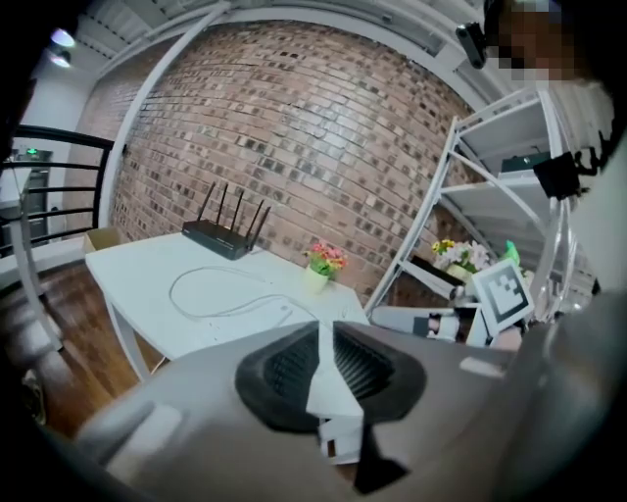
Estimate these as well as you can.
Q: How far from pixel x=211, y=217 is pixel x=345, y=223 (centimeters)? Digits only.
A: 68.8
Q: Tell me the distance from the viewpoint to pixel x=312, y=242. Give it in centimeters. Digits only.
A: 70.1
Q: What's the distance to pixel x=345, y=223 from the camera position (centimeters)? Digits only.
A: 68.3
Q: What's the distance to pixel x=263, y=337 from the camera position (centimeters)? Digits only.
A: 8.0
Q: Could you estimate how far pixel x=211, y=217 is from the camera (centimeters)? Digits only.
A: 66.4
Q: If you measured from the camera, would pixel x=348, y=210 or pixel x=210, y=226 be closer?
A: pixel x=210, y=226
Q: How far does the camera sit from pixel x=208, y=213 (centimeters)? Digits only.
A: 65.9
